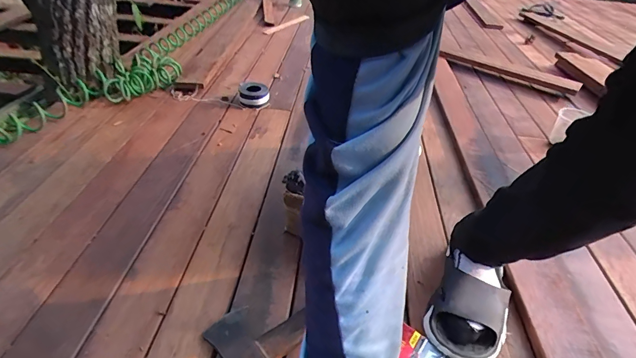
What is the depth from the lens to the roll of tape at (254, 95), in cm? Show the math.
Opposite edges: (238, 95), (270, 95)
True span parallel to the image plane ≈ 9.3 cm
Span in the image = 270 − 238 = 32 px
Focal length ≈ 360 px
Distance = focal length × true span ÷ span in the image = 360 × 9.3 ÷ 32 = 104.6 cm
